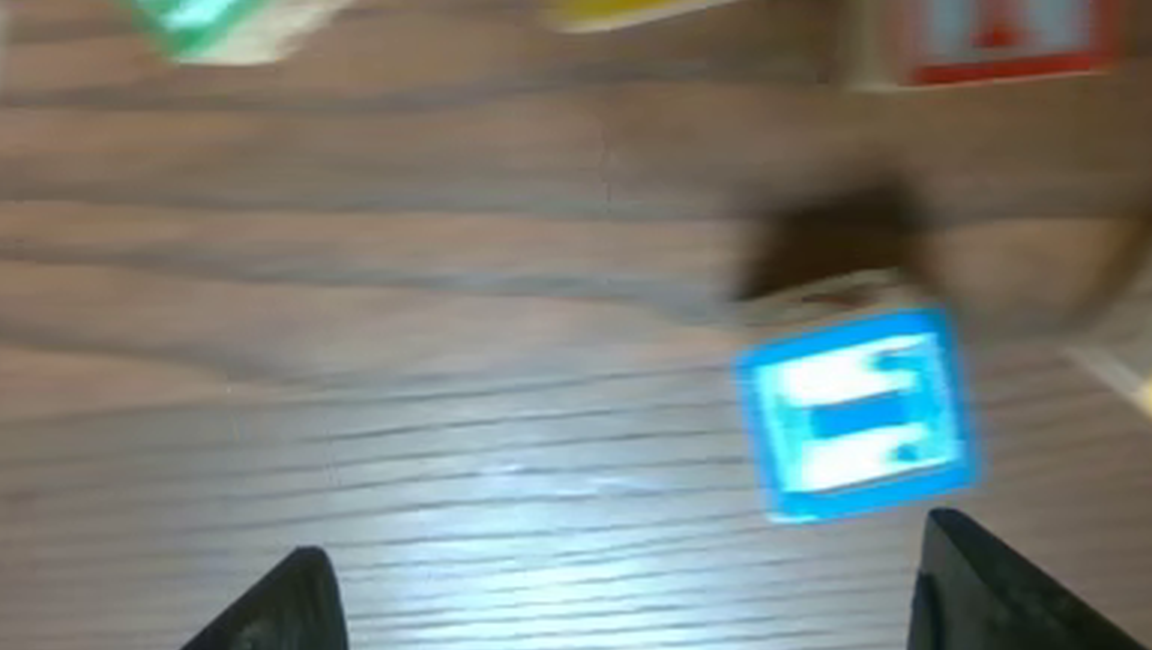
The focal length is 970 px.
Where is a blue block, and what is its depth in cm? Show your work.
Position in the image: (854, 384)
Edge pixels: (756, 441), (963, 392)
Apparent size = sqrt((963 - 756)^2 + (441 - 392)^2) = 213 px
Real size ≈ 3.3 cm
Depth = focal length * real size / apparent size = 970 * 3.3 / 213 = 15.0 cm
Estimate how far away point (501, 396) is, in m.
0.186
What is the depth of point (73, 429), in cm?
19.1
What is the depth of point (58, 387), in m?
0.190
